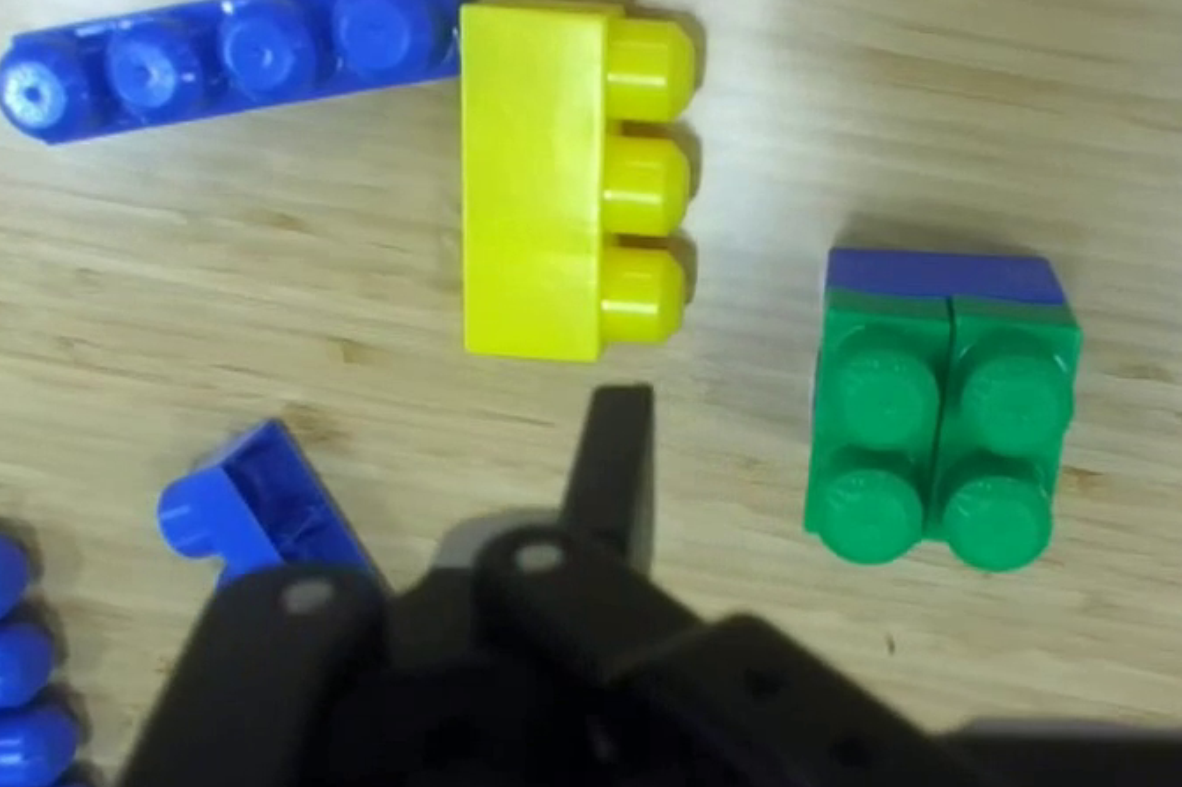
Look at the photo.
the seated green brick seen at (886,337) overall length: 66 millimeters
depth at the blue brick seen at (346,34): 328 millimeters
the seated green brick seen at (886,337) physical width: 31 millimeters
